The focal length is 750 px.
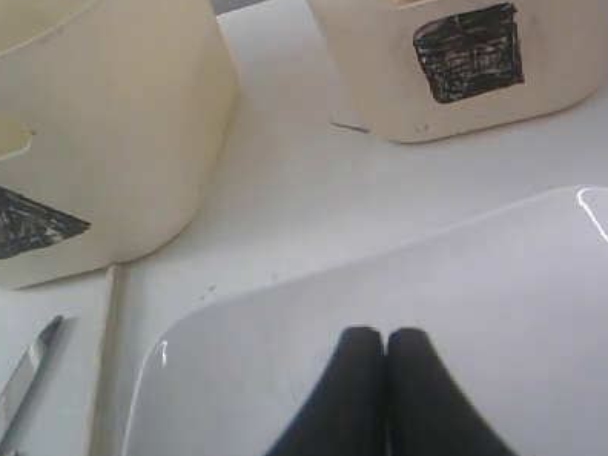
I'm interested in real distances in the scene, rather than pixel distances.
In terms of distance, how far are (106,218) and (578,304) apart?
0.24 m

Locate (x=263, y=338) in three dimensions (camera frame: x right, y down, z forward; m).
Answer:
(-0.018, 0.049, 0.345)

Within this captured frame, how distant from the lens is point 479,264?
32.8 centimetres

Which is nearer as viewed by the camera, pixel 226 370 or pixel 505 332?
pixel 505 332

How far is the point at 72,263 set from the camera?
433mm

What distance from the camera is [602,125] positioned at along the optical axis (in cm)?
37.2

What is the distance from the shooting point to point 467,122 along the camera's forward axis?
38.7 centimetres

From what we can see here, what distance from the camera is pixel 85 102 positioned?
368mm

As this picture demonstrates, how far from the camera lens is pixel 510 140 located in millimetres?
391

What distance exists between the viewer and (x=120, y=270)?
1.414ft

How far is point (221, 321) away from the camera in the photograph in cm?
35.6

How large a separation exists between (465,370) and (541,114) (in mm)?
157

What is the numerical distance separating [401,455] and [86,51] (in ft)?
1.03

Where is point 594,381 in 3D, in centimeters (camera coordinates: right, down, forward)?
(10.3, 5.5, 26.5)

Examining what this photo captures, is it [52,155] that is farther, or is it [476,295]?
[52,155]

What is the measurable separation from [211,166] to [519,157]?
19.1cm
